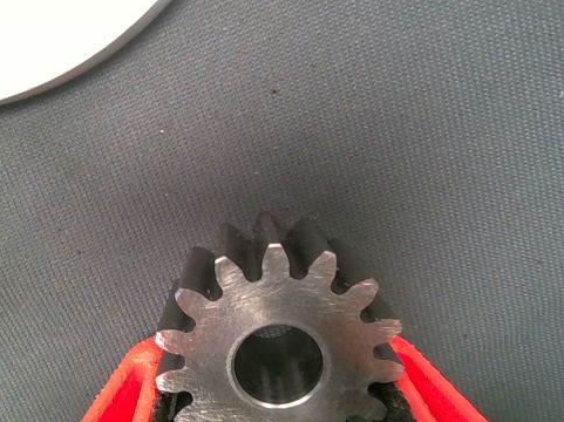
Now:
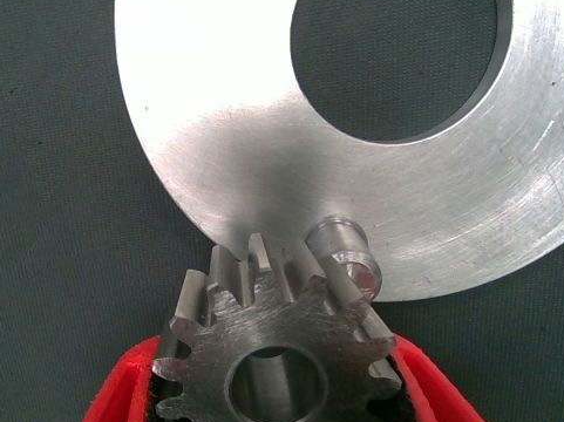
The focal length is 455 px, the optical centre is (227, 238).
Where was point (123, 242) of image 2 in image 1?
out of view
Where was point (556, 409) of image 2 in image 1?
[351, 188]
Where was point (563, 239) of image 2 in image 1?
out of view
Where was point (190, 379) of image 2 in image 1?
moved
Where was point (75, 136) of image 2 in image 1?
out of view
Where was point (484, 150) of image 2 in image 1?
out of view
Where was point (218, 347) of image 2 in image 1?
moved
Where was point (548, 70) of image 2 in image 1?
out of view
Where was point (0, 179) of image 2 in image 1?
out of view
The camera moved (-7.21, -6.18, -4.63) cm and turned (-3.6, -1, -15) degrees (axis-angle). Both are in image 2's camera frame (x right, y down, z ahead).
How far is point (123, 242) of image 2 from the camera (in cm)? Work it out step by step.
Same point in image 1: out of view, so can't triangulate
Depth by eye ≈ 13.4 cm
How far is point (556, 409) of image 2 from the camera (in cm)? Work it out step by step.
Same point in image 1: (351, 188)
Lens distortion: too large to triangulate
Depth by eye ≈ 13.8 cm
